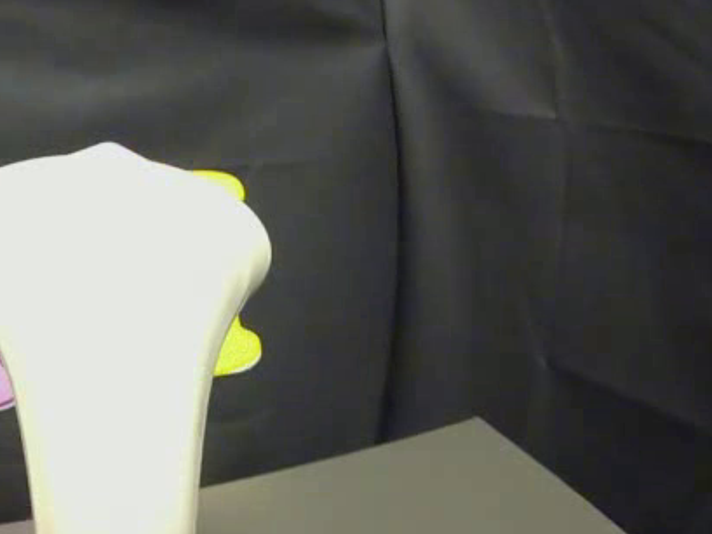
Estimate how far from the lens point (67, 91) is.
Roughly 63.2cm from the viewpoint.
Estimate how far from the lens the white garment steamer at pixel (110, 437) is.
Roughly 9.2cm from the viewpoint.
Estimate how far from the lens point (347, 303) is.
Roughly 89.8cm from the viewpoint.
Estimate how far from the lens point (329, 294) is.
Roughly 87.6cm from the viewpoint.
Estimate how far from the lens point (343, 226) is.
Roughly 87.1cm from the viewpoint.
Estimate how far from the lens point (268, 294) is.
Roughly 82.1cm from the viewpoint.
